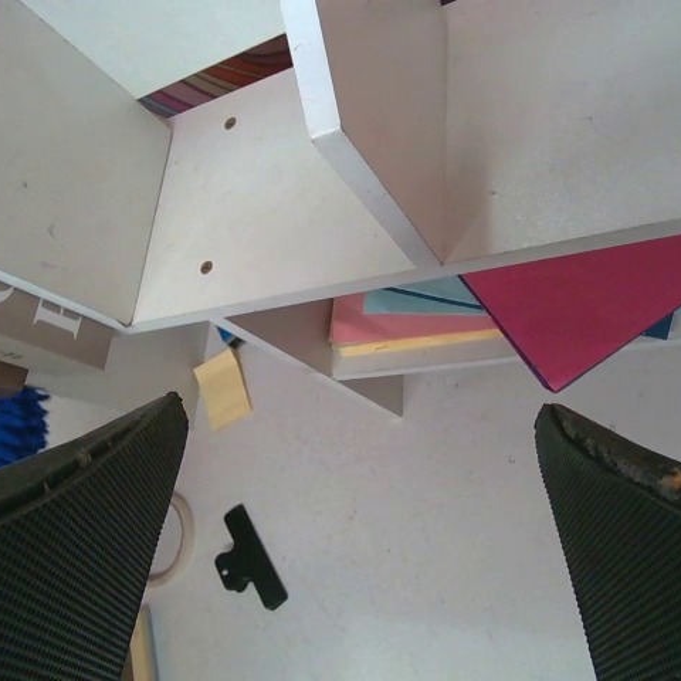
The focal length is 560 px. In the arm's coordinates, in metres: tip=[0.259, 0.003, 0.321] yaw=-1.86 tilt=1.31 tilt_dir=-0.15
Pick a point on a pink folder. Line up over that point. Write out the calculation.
Pink folder: pixel (568, 311)
Going straight down, the gripper lands at: (563, 524)
Offset right in the image ≈ 0.038 m
Offset up in the image ≈ 0.102 m
Image right, in the arm's axes = (cos(yaw), sin(yaw)) = (cos(-1.86), sin(-1.86)) = (-0.285, -0.958)
Image up, in the arm's axes = (-sin(yaw), cos(yaw)) = (0.958, -0.285)
Move = offset right × image right + offset up × image up = 0.038 × (-0.285, -0.958) + 0.102 × (0.958, -0.285) = (0.087, -0.065) m
Target = tip + move = (0.259, 0.003) + (0.087, -0.065) = (0.346, -0.062) m
Distance to move = √(0.087² + (-0.065)²) = 0.109 m
Lined up before the move (within 0.02 m)? 0.109 ≥ 0.02, so no
